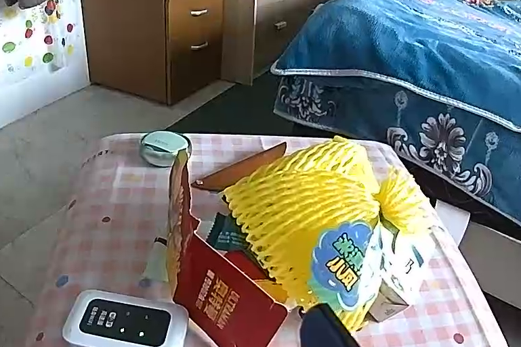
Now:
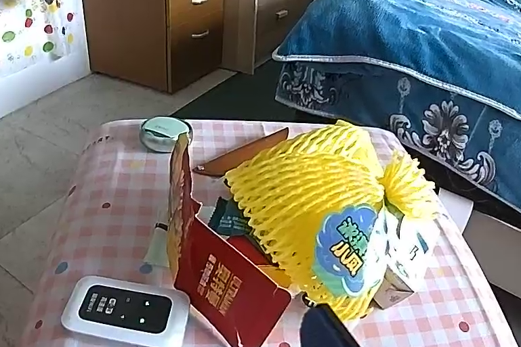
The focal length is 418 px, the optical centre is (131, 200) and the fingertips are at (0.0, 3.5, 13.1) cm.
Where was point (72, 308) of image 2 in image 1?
[73, 321]
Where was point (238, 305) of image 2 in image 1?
[235, 319]
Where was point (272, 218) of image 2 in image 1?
[269, 234]
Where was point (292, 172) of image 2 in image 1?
[289, 189]
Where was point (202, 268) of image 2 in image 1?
[201, 282]
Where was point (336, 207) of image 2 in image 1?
[332, 223]
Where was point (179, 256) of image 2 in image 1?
[178, 270]
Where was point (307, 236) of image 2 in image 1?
[304, 251]
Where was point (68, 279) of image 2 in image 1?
[68, 293]
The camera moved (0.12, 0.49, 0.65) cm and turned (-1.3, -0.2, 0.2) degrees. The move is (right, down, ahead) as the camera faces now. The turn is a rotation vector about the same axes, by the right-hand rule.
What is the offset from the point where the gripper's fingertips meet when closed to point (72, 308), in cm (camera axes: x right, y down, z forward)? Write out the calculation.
Match in image 1: (73, 321)
Lens distortion: small
Corrected for the turn = (73, 321) rotated by (1.3, 0.2, -0.2) degrees = (75, 311)
Parallax in x = 75 − 72 = 3 px, too small to triangulate
Estimated depth ≈ 32.4 cm
Right of the camera ≈ -4.7 cm
Down from the camera ≈ 8.6 cm
Offset = (right, down, depth) − fingertips = (-4.7, 8.6, 32.4) − (0.0, 3.5, 13.1) = (-4.7, 5.1, 19.3) cm
Between the fingers? no
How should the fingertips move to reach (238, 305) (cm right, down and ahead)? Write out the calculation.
Match in image 1: (235, 319)
Lens distortion: small
Corrected for the turn = (235, 319) rotated by (1.3, 0.2, -0.2) degrees = (236, 309)
Parallax in y = 309 − 305 = 4 px, too small to triangulate
Estimated depth ≈ 28.7 cm
Right of the camera ≈ 7.6 cm
Down from the camera ≈ 7.5 cm
Offset = (right, down, depth) − fingertips = (7.6, 7.5, 28.7) − (0.0, 3.5, 13.1) = (7.6, 4.0, 15.6) cm
Between the fingers? no
